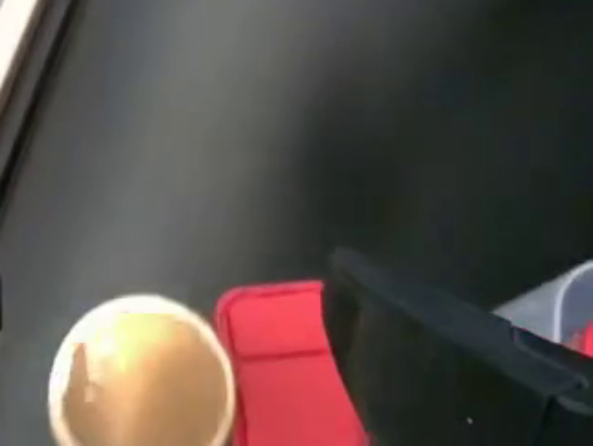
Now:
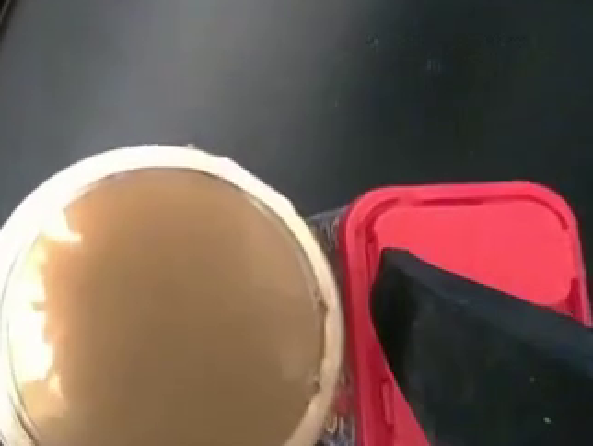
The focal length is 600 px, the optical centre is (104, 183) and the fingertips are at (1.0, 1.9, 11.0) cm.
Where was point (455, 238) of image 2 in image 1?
[274, 320]
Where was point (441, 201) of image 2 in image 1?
[264, 300]
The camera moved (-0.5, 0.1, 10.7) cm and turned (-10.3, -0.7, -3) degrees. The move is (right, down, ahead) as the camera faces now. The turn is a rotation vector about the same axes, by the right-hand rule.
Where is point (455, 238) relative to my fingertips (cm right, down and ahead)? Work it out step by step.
Match in image 1: (274, 320)
Lens distortion: small
Without the rotation = (274, 320) rotated by (10.3, 0.7, 3) degrees = (273, 219)
Disparity in x = 273 − 455 = -182 px
Pixels from centre = 273 − 104 = 169 px
Depth = (focal length × move right − pixels from centre × move ahead) ÷ disparity = (600 × (-0.5) − 169 × 10.7) ÷ (-182) = (-300 − 1808.3) ÷ (-182) = -2108.3 ÷ (-182) = 11.6 cm
Right of the camera = (x − centre x) × depth ÷ focal length = (455 − 104) × 11.6 ÷ 600 = 6.8 cm
Down from the camera = (y − centre y) × depth ÷ focal length = (238 − 183) × 11.6 ÷ 600 = 1.1 cm
Offset = (right, down, depth) − fingertips = (6.8, 1.1, 11.6) − (1.0, 1.9, 11.0) = (5.8, -0.8, 0.6) cm
Between the fingers? no
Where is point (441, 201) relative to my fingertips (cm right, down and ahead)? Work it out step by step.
Match in image 1: (264, 300)
Lens distortion: small
Without the rotation = (264, 300) rotated by (10.3, 0.7, 3) degrees = (265, 199)
Disparity in x = 265 − 441 = -176 px
Pixels from centre = 265 − 104 = 161 px
Depth = (focal length × move right − pixels from centre × move ahead) ÷ disparity = (600 × (-0.5) − 161 × 10.7) ÷ (-176) = (-300 − 1722.7) ÷ (-176) = -2022.7 ÷ (-176) = 11.5 cm
Right of the camera = (x − centre x) × depth ÷ focal length = (441 − 104) × 11.5 ÷ 600 = 6.5 cm
Down from the camera = (y − centre y) × depth ÷ focal length = (201 − 183) × 11.5 ÷ 600 = 0.3 cm
Offset = (right, down, depth) − fingertips = (6.5, 0.3, 11.5) − (1.0, 1.9, 11.0) = (5.5, -1.6, 0.5) cm
Between the fingers? no
